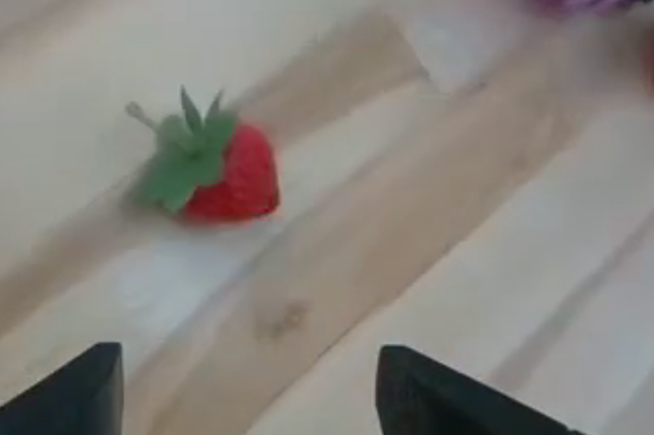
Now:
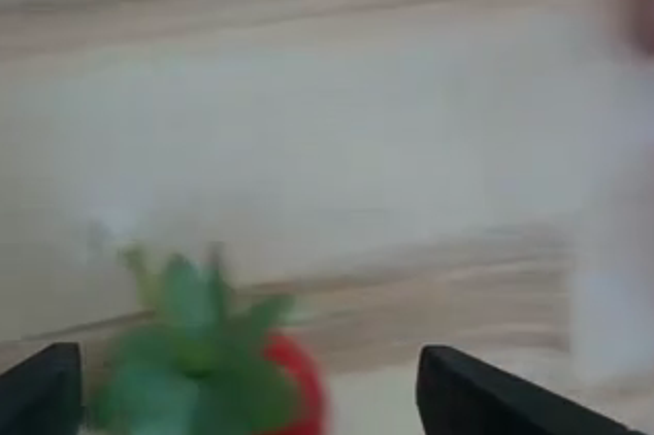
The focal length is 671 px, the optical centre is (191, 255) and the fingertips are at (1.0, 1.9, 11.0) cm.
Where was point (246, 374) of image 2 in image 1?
[217, 150]
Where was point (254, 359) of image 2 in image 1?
[224, 141]
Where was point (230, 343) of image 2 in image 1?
[208, 135]
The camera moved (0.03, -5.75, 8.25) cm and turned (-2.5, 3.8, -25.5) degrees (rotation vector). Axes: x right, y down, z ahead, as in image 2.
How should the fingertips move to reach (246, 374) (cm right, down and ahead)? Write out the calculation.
Same point in image 1: (217, 150)
Lens distortion: small
Corrected for the turn = (217, 150) rotated by (2.5, -3.8, 25.5) degrees = (223, 133)
Parallax in y = 133 - 374 = -241 px
Pixels from centre = 133 - 255 = -122 px
Depth = (focal length × move down - pixels from centre × move ahead) / parallax = (671 × (-5.75) - (-122) × 8.25) / (-241) = (-3858.25 - (-1006.5)) / (-241) = -2851.75 / (-241) = 11.8 cm
Right of the camera = (x - centre x) × depth / focal length = (246 - 191) × 11.8 / 671 = 1.0 cm
Down from the camera = (y - centre y) × depth / focal length = (374 - 255) × 11.8 / 671 = 2.1 cm
From the fingertips = (right, down, depth) - fingertips = (1.0, 2.1, 11.8) - (1.0, 1.9, 11.0) = (0.0, 0.2, 0.8) cm
Would closing now pinch that exact spot? maybe
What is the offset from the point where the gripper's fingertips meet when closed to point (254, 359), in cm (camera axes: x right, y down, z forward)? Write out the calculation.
Same point in image 1: (224, 141)
Lens distortion: small
Corrected for the turn = (224, 141) rotated by (2.5, -3.8, 25.5) degrees = (233, 128)
Parallax in y = 128 - 359 = -231 px
Pixels from centre = 128 - 255 = -127 px
Depth = (focal length × move down - pixels from centre × move ahead) / parallax = (671 × (-5.75) - (-127) × 8.25) / (-231) = (-3858.25 - (-1047.75)) / (-231) = -2810.5 / (-231) = 12.2 cm
Right of the camera = (x - centre x) × depth / focal length = (254 - 191) × 12.2 / 671 = 1.1 cm
Down from the camera = (y - centre y) × depth / focal length = (359 - 255) × 12.2 / 671 = 1.9 cm
From the fingertips = (right, down, depth) - fingertips = (1.1, 1.9, 12.2) - (1.0, 1.9, 11.0) = (0.1, 0.0, 1.2) cm
Would closing now pinch that exact spot? maybe
